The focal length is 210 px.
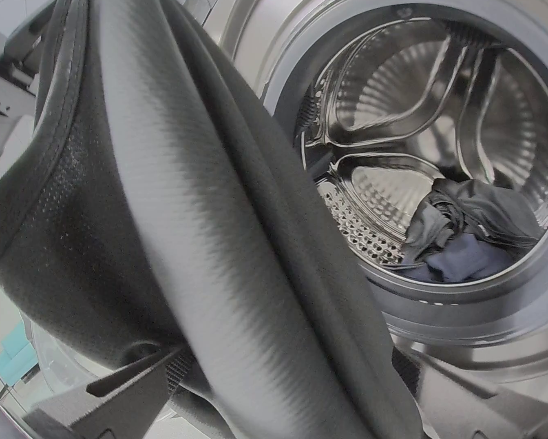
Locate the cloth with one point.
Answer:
[223,215]

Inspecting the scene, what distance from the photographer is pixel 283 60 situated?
0.516 feet

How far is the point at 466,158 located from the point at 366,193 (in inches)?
9.27

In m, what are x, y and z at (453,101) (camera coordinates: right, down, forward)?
(0.293, -0.209, 0.259)

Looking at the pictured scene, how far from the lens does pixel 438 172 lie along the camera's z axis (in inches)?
12.80

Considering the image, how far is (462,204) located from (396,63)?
0.902 ft

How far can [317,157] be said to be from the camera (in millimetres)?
464

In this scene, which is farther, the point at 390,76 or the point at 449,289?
the point at 390,76

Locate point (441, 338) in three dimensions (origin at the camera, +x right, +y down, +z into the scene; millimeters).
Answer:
(180, 124, 163)

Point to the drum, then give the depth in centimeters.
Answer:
(419, 93), 29.7 centimeters

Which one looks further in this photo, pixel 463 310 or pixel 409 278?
pixel 409 278

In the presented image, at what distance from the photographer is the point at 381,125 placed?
15.03 inches

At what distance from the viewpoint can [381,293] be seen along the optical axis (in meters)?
0.256

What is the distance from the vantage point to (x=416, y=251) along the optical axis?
0.259 metres

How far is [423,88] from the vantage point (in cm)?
28.8

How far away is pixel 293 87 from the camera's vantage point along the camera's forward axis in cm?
18.1

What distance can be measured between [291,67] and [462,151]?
12.85 inches

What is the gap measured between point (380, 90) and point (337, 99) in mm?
98

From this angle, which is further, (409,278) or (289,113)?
(409,278)
